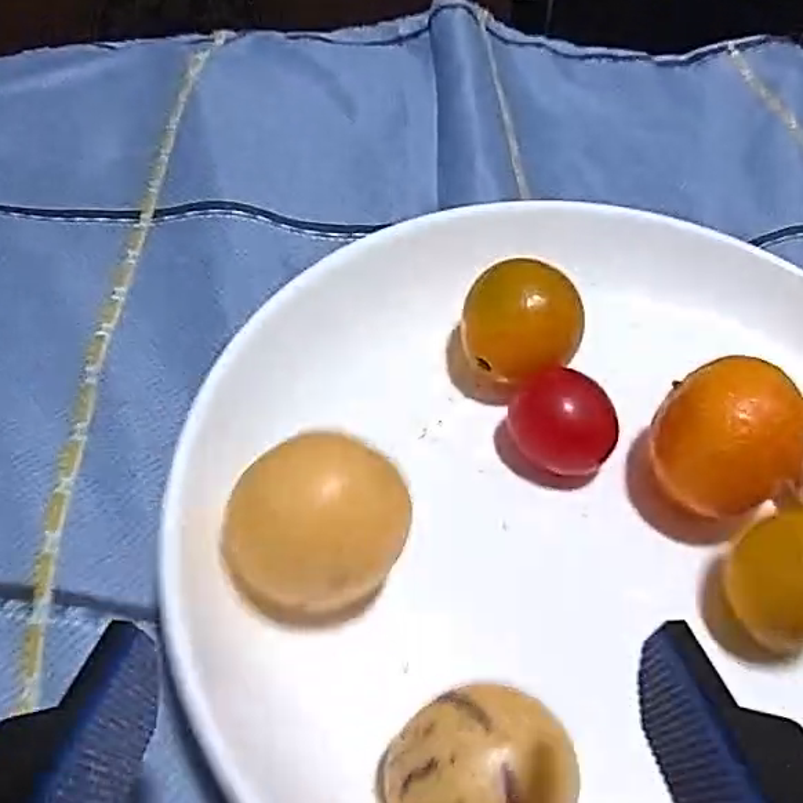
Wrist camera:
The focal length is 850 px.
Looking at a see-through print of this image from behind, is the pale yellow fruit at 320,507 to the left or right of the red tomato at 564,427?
right
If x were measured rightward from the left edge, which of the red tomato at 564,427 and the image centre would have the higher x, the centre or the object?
the object
